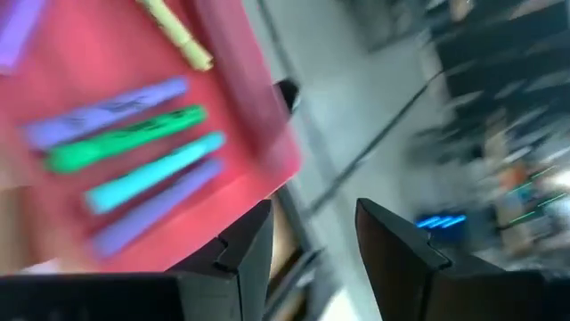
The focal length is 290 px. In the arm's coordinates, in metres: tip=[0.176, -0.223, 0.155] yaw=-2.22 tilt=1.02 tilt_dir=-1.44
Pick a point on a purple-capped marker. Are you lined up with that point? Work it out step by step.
Purple-capped marker: pixel (20, 17)
Spot straight below the gripper: (144, 225)
Offset right in the image ~ -0.089 m
Offset up in the image ~ 0.117 m
Image right, in the arm's axes = (cos(yaw), sin(yaw)) = (cos(-2.22), sin(-2.22)) = (-0.605, -0.797)
Image up, in the arm's axes = (-sin(yaw), cos(yaw)) = (0.797, -0.605)
Move = offset right * image right + offset up * image up = -0.089 * (-0.605, -0.797) + 0.117 * (0.797, -0.605) = (0.147, 0.000) m
New position = tip + move = (0.176, -0.223) + (0.147, 0.000) = (0.323, -0.223) m
Distance to move = sqrt(0.147**2 + 0.000**2) = 0.147 m
Lined up (within 0.02 m)? 0.147 >= 0.02, so no
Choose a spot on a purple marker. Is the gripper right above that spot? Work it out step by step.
Purple marker: pixel (50, 132)
Spot straight below the gripper: (144, 225)
Offset right in the image ~ -0.063 m
Offset up in the image ~ 0.051 m
Image right, in the arm's axes = (cos(yaw), sin(yaw)) = (cos(-2.22), sin(-2.22)) = (-0.605, -0.797)
Image up, in the arm's axes = (-sin(yaw), cos(yaw)) = (0.797, -0.605)
Move = offset right * image right + offset up * image up = -0.063 * (-0.605, -0.797) + 0.051 * (0.797, -0.605) = (0.079, 0.019) m
New position = tip + move = (0.176, -0.223) + (0.079, 0.019) = (0.255, -0.204) m
Distance to move = sqrt(0.079**2 + 0.019**2) = 0.081 m
Lined up (within 0.02 m)? 0.081 >= 0.02, so no
